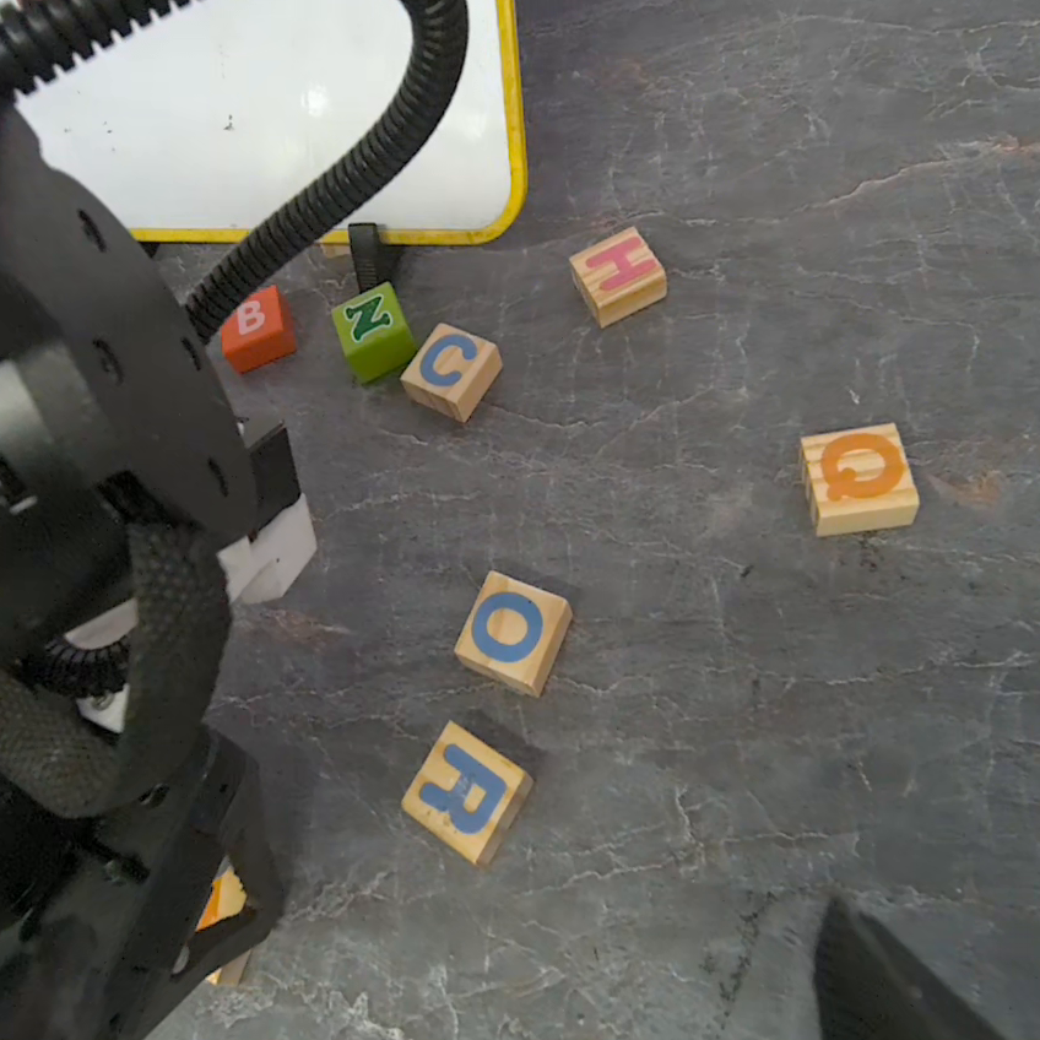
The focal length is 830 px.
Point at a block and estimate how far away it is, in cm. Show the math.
Position in the image: (465, 797)
Edges: (423, 765), (509, 824)
Apparent size = sqrt((509 - 423)^2 + (824 - 765)^2) = 104 px
Actual size ≈ 3.1 cm
Depth = focal length * actual size / apparent size = 830 * 3.1 / 104 = 24.7 cm
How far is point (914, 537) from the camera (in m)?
0.269
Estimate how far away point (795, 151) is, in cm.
36.0
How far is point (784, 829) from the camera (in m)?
0.241
